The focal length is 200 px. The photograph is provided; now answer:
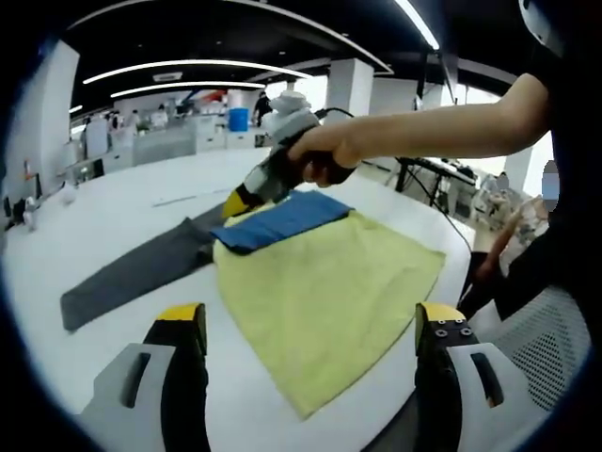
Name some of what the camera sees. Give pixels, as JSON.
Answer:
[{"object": "white table", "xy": [112, 212]}]

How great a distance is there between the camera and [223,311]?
7.88 inches

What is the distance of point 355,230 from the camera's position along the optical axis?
15.79 inches

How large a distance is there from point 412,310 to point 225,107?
688.0 cm

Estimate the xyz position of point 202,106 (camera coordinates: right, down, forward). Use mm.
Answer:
(-3351, -3613, 4862)

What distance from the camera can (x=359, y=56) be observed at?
10.521 feet

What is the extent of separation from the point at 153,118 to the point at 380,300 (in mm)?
6644

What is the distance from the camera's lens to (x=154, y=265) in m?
0.231

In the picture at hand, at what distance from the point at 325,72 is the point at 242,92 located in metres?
2.852

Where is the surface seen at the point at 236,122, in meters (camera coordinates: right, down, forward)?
(-1.019, -1.387, 2.427)

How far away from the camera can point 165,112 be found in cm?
411.6

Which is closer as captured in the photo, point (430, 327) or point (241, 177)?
point (430, 327)

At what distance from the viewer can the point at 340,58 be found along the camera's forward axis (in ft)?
11.244

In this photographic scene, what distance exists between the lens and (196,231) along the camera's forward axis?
321 millimetres

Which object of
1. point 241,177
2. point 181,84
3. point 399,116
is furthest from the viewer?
point 181,84

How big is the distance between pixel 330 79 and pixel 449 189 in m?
3.847

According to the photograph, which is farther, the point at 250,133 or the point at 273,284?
the point at 250,133

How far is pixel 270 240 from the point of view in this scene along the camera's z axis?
32.6 centimetres
